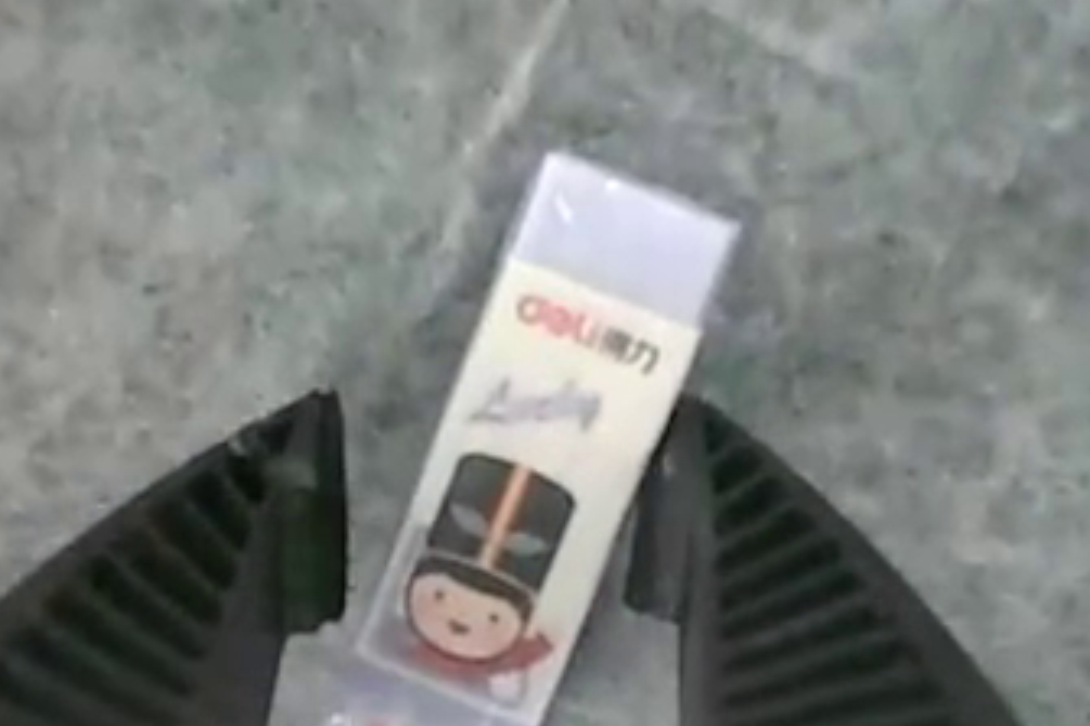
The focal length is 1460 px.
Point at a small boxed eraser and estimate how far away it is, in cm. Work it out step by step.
Position in the image: (590, 323)
Opposite edges: (414, 499), (599, 572)
Size in pixels = sqrt((599 - 414)^2 + (572 - 499)^2) = 199 px
True size ≈ 1.6 cm
Distance from the camera = focal length * true size / size in pixels = 1460 * 1.6 / 199 = 11.7 cm
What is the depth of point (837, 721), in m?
0.092
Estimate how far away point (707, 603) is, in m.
0.103
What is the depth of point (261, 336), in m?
0.132
